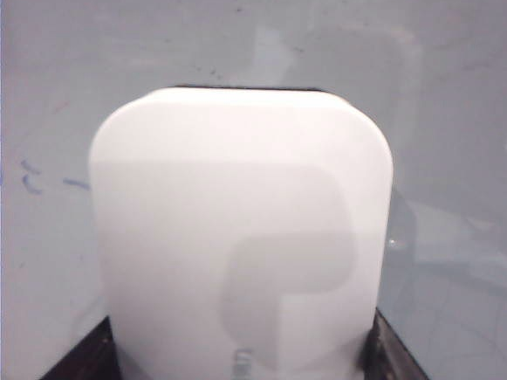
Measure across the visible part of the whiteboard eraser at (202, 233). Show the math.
True size ≈ 5.3 cm
Opposite edges: (99, 233), (385, 233)
Size in the image = 385 - 99 = 286 px
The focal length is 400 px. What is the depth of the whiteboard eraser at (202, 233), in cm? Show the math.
Depth = focal length · true size / size in the image = 400 · 5.3 / 286 = 7.4 cm
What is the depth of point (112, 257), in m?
0.075
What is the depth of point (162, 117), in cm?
6.9
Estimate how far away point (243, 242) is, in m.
0.074
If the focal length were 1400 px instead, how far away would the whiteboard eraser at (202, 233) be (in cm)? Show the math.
Depth = focal length · true size / size in the image = 1400 · 5.3 / 286 = 25.9 cm
